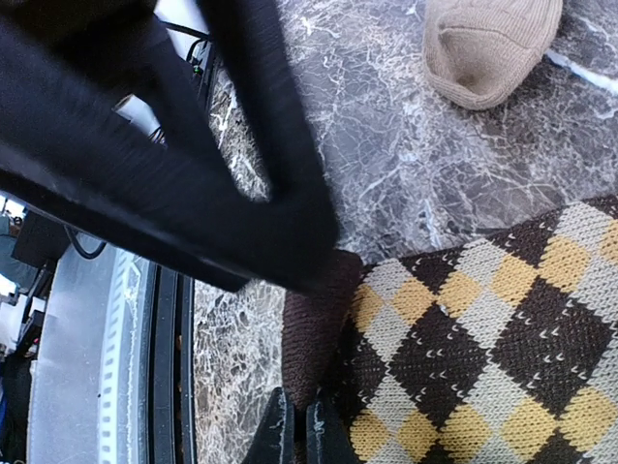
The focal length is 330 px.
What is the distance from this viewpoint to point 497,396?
6.0cm

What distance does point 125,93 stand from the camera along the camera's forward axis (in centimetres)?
7.4

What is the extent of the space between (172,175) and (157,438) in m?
0.17

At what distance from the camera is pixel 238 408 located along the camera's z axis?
0.390 ft

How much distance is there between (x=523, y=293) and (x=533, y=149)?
0.165 ft

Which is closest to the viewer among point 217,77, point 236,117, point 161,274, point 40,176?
point 40,176

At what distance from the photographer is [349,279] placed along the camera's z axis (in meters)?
0.09

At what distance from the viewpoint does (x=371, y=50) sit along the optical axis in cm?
16.0

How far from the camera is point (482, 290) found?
0.247 feet

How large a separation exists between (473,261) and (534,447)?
0.05 meters

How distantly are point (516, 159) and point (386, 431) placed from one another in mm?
89

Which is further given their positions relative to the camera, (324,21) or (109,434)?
(324,21)

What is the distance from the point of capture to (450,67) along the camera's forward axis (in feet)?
0.34

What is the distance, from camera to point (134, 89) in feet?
0.25

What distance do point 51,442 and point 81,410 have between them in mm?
135

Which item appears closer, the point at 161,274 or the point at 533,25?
the point at 533,25

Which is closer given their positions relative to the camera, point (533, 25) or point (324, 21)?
point (533, 25)

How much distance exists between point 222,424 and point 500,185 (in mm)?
138

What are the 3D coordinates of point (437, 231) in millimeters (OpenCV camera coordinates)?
(40, 0, 100)

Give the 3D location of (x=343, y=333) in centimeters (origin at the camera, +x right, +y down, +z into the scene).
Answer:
(1.0, 3.1, 9.7)

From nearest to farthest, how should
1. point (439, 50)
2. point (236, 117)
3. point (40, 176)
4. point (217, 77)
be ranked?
point (40, 176)
point (439, 50)
point (236, 117)
point (217, 77)

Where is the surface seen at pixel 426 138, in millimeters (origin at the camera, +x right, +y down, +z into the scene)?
(44, -35, 116)

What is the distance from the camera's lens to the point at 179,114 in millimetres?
76
